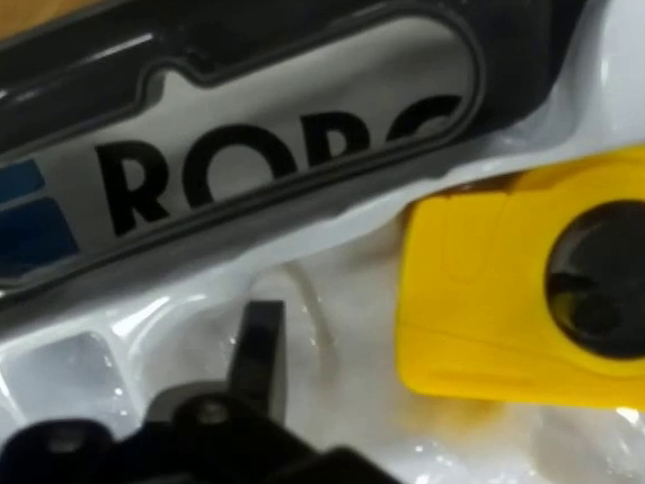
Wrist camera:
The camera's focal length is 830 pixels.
[request] How far from the camera would you say the spot at pixel (x=143, y=63) is? Roughly is fine.
[reply] 6 inches
[request] closest to cam between the spot at pixel (x=538, y=168) and the spot at pixel (x=205, y=130)?
[reply] the spot at pixel (x=538, y=168)
[request] Tell me which of the spot at pixel (x=323, y=374) and the spot at pixel (x=443, y=244) is more distant from the lens.
[reply] the spot at pixel (x=323, y=374)
[request] I'd like the distance from the camera to the spot at pixel (x=203, y=295). Roughly is fine.
[reply] 6 inches
